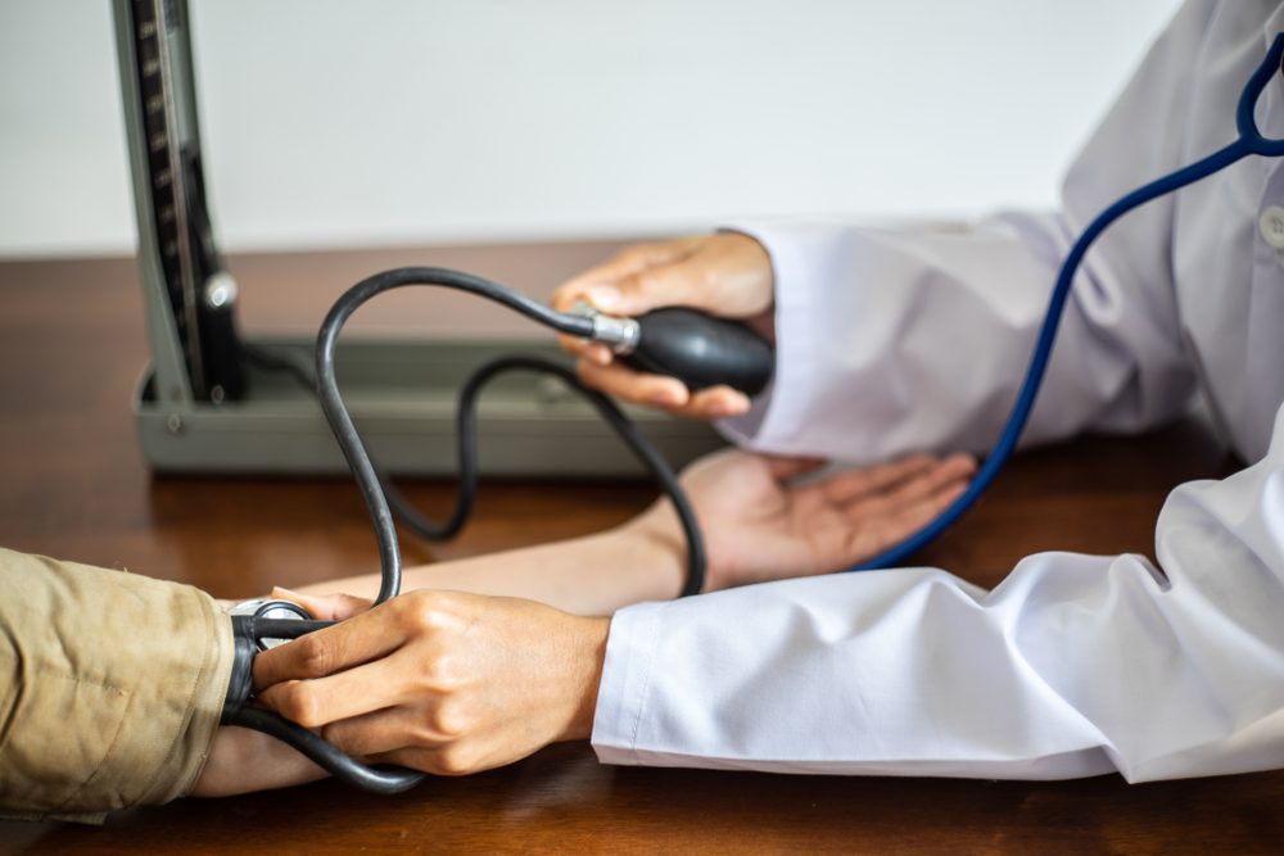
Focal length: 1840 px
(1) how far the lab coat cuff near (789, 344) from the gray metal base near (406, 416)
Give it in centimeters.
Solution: 20.9 centimeters
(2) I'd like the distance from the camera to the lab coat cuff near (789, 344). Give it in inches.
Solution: 38.2 inches
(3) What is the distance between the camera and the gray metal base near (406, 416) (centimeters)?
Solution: 99.1 centimeters
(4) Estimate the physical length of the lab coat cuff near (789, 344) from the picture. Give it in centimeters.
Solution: 12.3 centimeters
